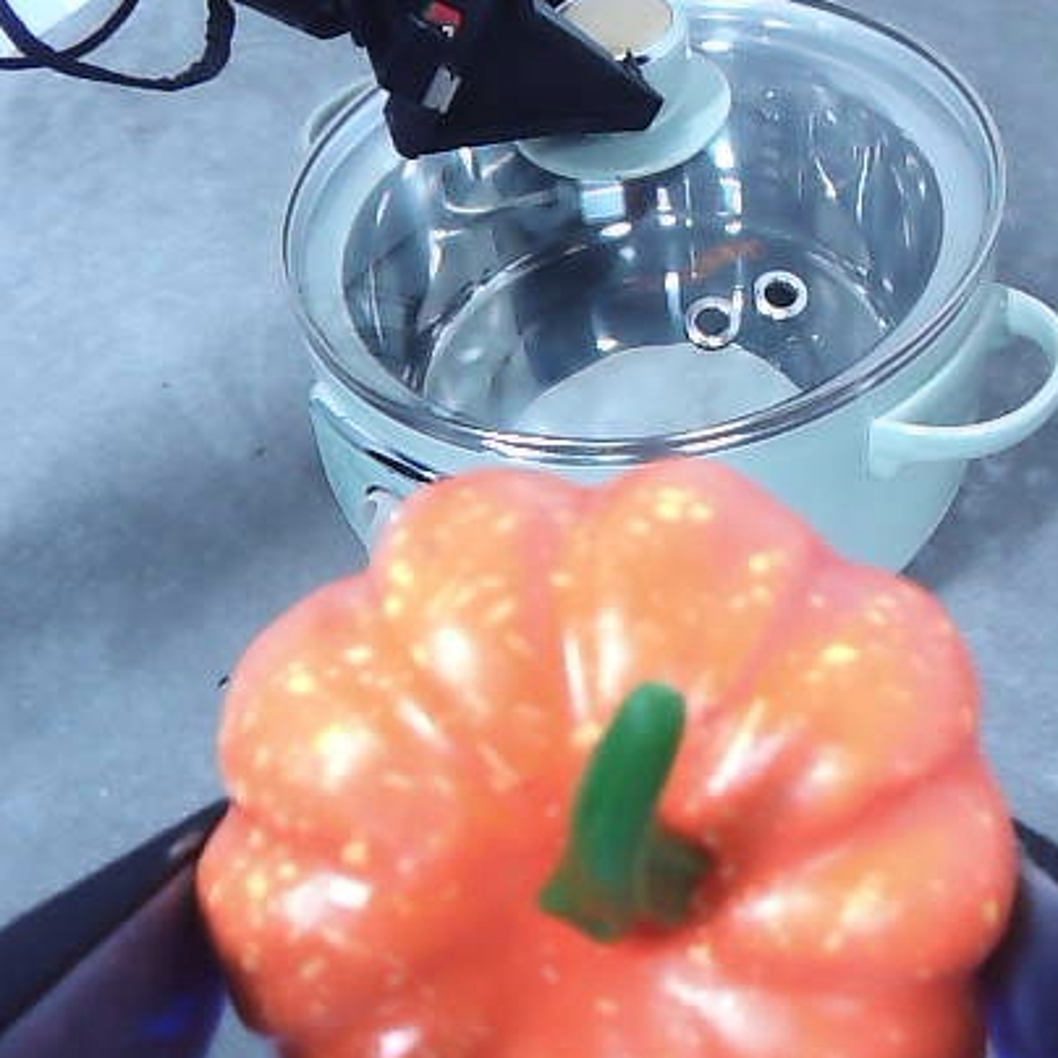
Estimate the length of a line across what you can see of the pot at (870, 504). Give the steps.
Actual span ≈ 25.0 cm
Opposite edges: (280, 254), (1005, 283)
Span in pixels = √((1005 − 280)² + (283 − 254)²) = 726 px
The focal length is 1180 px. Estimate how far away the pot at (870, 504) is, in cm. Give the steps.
Distance = focal length × actual span ÷ span in pixels = 1180 × 25.0 ÷ 726 = 40.6 cm
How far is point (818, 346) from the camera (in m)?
0.50
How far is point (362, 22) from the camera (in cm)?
35.2
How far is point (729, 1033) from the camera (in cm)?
8.8
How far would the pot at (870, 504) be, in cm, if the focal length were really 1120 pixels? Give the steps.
Distance = focal length × actual span ÷ span in pixels = 1120 × 25.0 ÷ 726 = 38.6 cm
